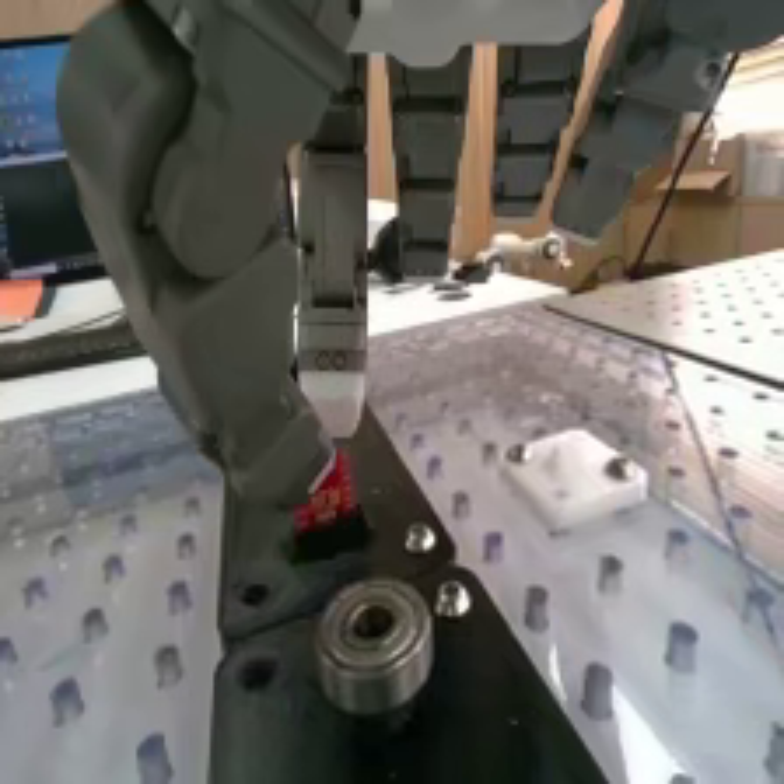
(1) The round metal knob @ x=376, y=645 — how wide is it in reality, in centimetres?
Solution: 2.3
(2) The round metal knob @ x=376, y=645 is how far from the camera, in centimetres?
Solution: 9.2
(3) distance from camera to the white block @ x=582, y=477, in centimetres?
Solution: 16.6
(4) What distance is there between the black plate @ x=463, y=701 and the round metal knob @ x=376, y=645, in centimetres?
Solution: 2.1
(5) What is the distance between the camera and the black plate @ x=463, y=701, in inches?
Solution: 3.8
